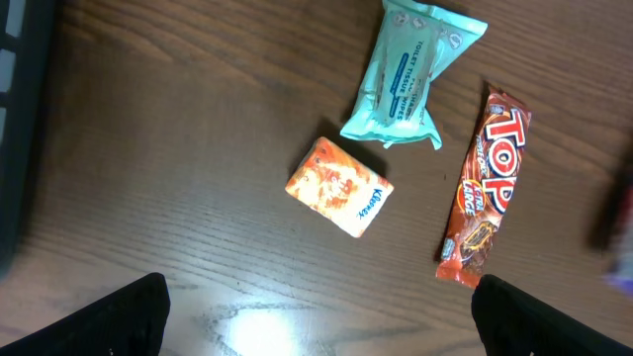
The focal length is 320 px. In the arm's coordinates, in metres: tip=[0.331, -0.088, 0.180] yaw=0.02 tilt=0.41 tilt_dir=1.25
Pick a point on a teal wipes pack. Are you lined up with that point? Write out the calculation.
Teal wipes pack: pixel (427, 35)
Going straight down, the gripper lands at: (286, 202)
Error right in the image ≈ 0.104 m
Error up in the image ≈ 0.134 m
Image right, in the arm's axes = (cos(yaw), sin(yaw)) = (cos(0.02), sin(0.02)) = (1.000, 0.020)
Image up, in the arm's axes = (-sin(yaw), cos(yaw)) = (-0.020, 1.000)
Move = error right × image right + error up × image up = 0.104 × (1.000, 0.020) + 0.134 × (-0.020, 1.000) = (0.101, 0.136) m
Target = tip + move = (0.331, -0.088) + (0.101, 0.136) = (0.432, 0.048) m
Distance to move = √(0.101² + 0.136²) = 0.169 m
Lined up (within 0.02 m)? 0.169 ≥ 0.02, so no
